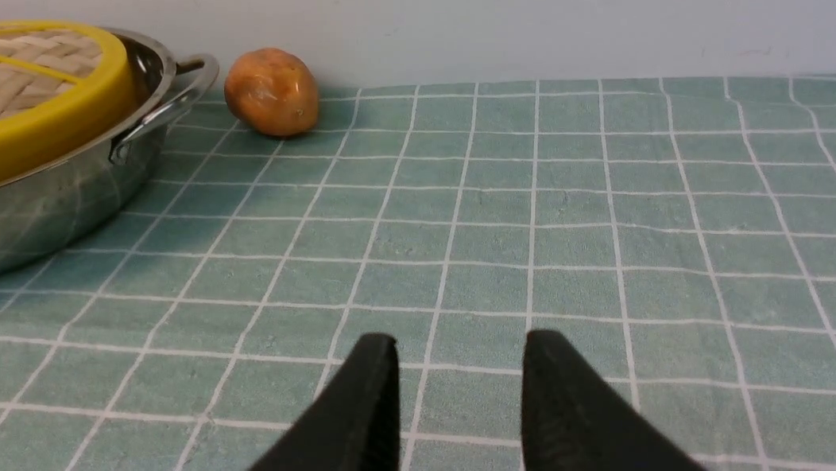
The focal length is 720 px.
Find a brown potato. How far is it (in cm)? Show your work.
Position in the image: (271, 91)
Endpoints: (224, 93), (318, 93)
Span in the image = 318 - 224 = 94 px
Real span ≈ 6.6 cm
Distance = focal length × real span / span in the image = 720 × 6.6 / 94 = 50.6 cm
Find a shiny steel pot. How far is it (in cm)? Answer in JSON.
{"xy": [30, 216], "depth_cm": 36.6}
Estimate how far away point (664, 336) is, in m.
0.320
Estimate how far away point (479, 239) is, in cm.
39.4
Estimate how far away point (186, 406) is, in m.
0.298
